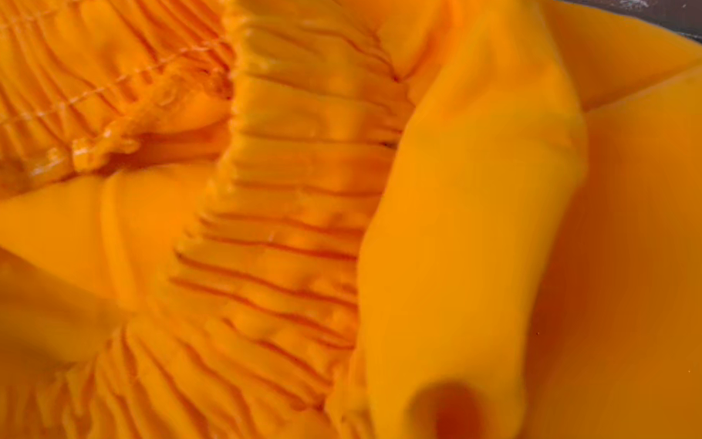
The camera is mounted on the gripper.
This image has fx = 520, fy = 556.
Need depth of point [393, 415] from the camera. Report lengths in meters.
Close to 0.088 m.
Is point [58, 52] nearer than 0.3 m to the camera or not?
yes
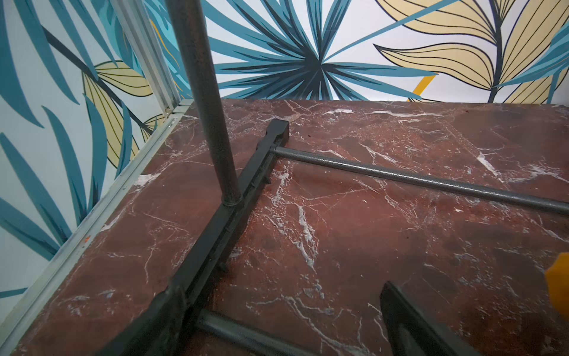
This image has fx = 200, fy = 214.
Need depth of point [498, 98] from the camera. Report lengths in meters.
Close to 0.400 m.
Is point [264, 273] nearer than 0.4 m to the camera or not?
yes
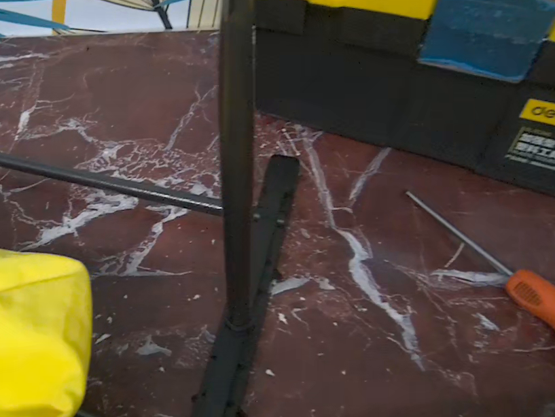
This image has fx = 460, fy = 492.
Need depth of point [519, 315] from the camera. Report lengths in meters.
Close to 0.371 m.
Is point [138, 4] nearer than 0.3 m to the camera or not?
no
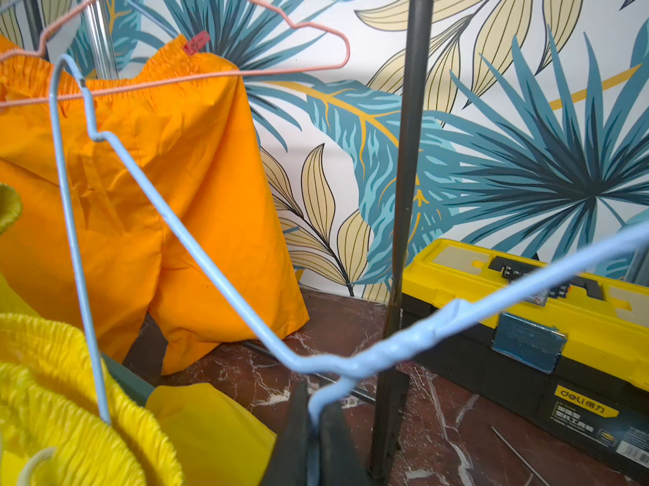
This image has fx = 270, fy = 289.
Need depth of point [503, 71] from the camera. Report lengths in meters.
Close to 0.510 m.
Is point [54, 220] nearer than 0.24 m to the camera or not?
no
